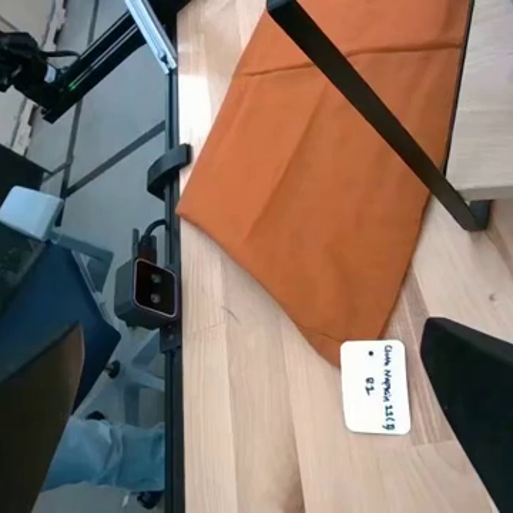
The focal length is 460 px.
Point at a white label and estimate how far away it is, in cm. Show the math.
Pixel: (375, 388)
Edge pixels: (372, 341), (378, 433)
Apparent size = √((378 − 372)² + (433 − 341)²) = 92 px
Real size ≈ 4.9 cm
Depth = focal length × real size ÷ apparent size = 460 × 4.9 ÷ 92 = 24.5 cm
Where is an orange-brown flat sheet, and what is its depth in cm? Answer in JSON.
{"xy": [334, 185], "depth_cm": 32.2}
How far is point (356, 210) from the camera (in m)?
0.303
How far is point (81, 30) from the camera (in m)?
3.856
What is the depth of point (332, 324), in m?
0.279
